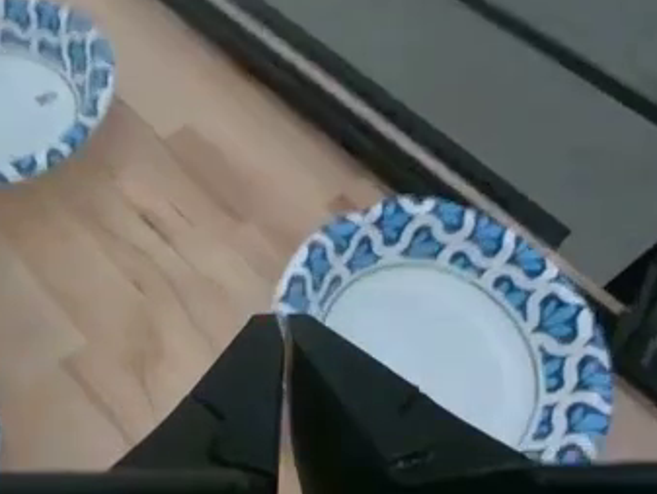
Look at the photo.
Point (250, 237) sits 16.7in from the camera.
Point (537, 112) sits 70.0in from the camera.
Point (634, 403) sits 16.4in from the camera.
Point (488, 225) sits 16.2in from the camera.
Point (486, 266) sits 16.5in from the camera.
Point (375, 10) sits 74.9in from the camera.
